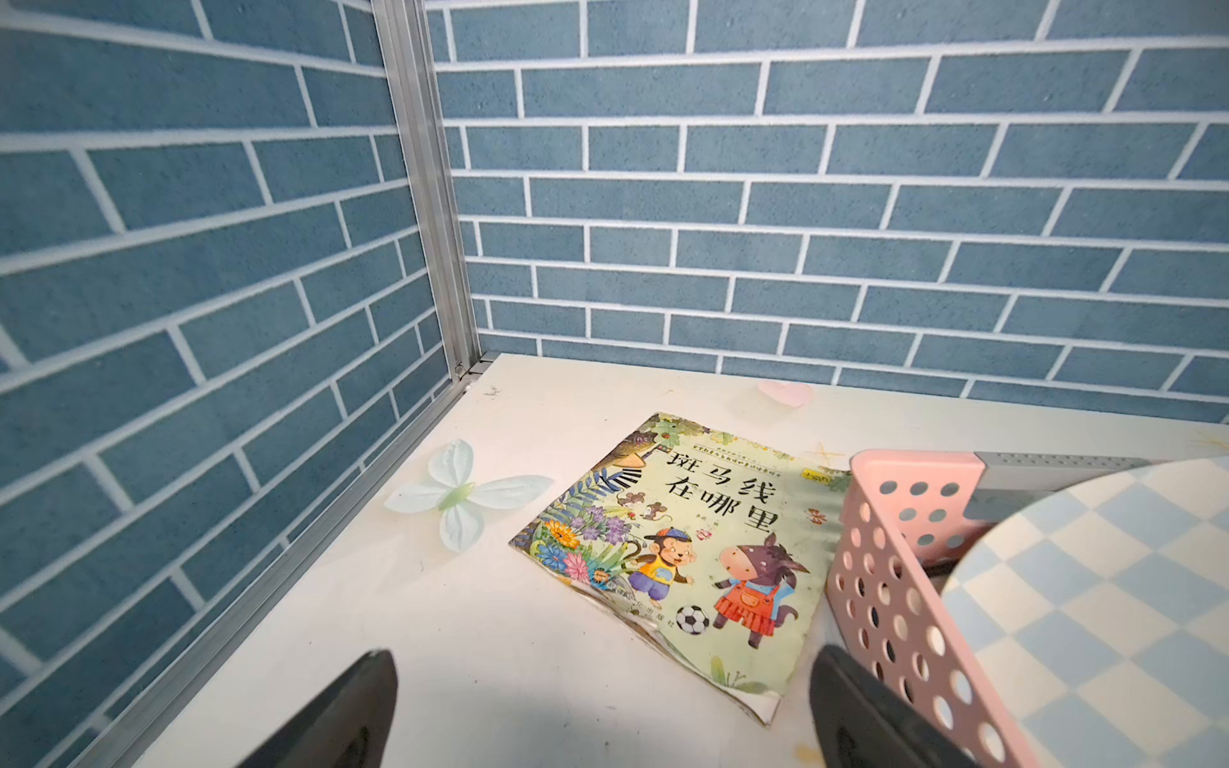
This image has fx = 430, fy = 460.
<question>Please work out how wide the picture book is.</question>
<answer>16.7 cm</answer>
<question>The picture book and the round plate: which is further from the camera?</question>
<answer>The picture book</answer>
